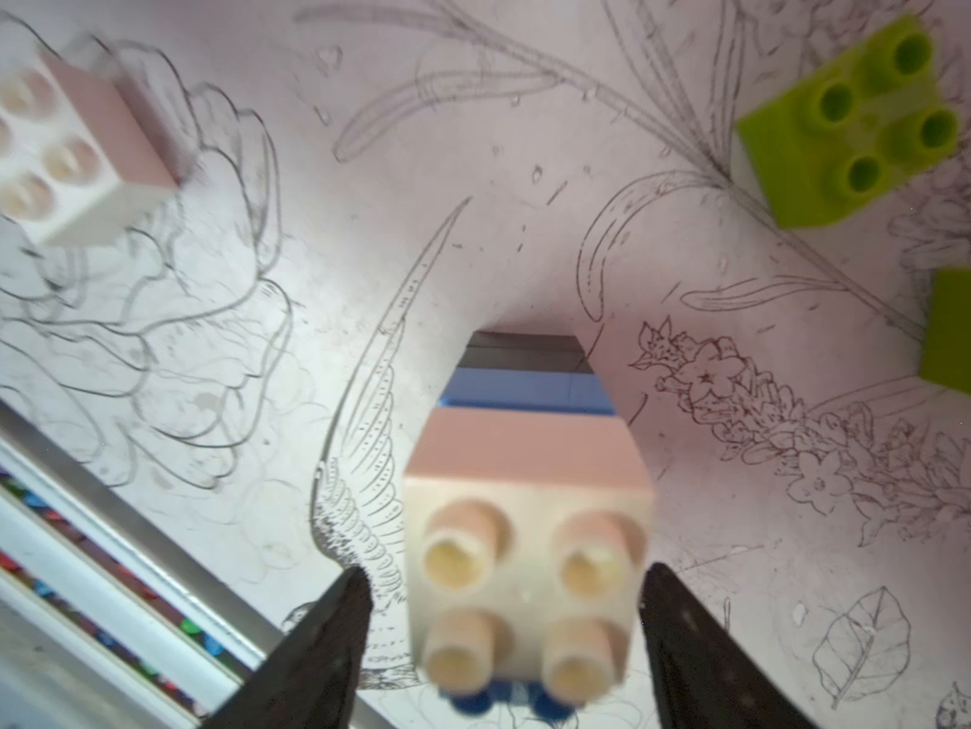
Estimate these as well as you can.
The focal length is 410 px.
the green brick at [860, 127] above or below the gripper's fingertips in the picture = above
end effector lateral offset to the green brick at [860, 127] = 8.0 centimeters right
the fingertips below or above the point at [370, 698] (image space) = above
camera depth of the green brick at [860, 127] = 9.2 centimeters
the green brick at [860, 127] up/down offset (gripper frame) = 9.0 centimeters up
